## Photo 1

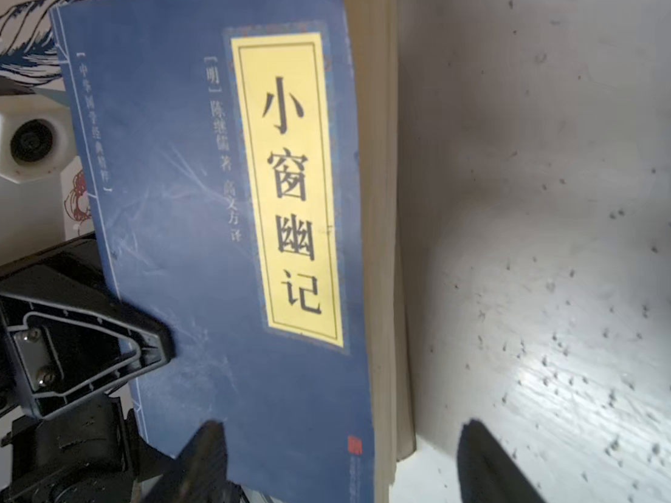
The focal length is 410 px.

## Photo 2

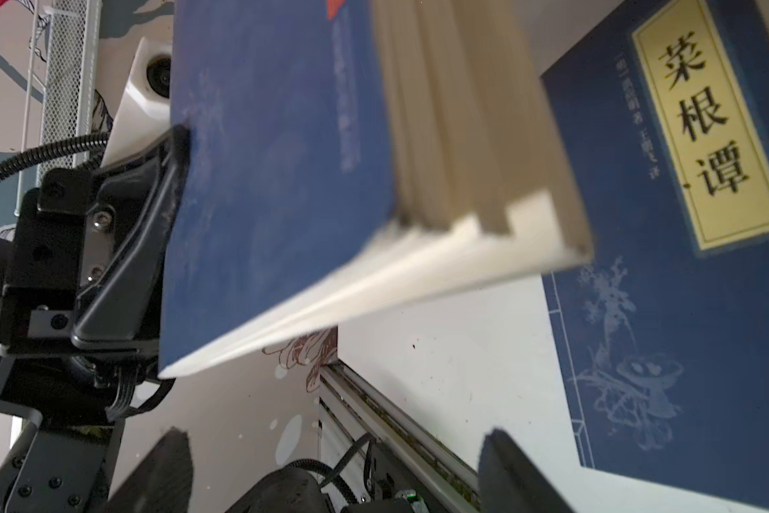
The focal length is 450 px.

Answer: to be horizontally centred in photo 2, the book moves left.
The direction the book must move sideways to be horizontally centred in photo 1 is right.
